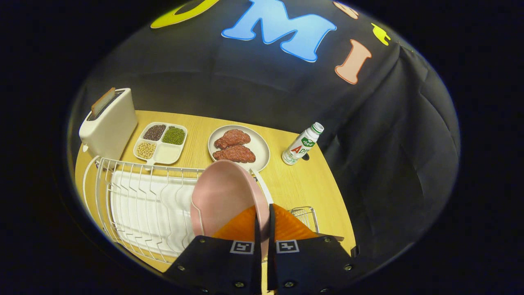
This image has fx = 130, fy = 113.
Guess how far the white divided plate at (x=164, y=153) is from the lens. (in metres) 0.287 meters.
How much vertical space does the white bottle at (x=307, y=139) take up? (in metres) 0.191 meters.
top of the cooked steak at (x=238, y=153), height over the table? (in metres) 0.021 meters.
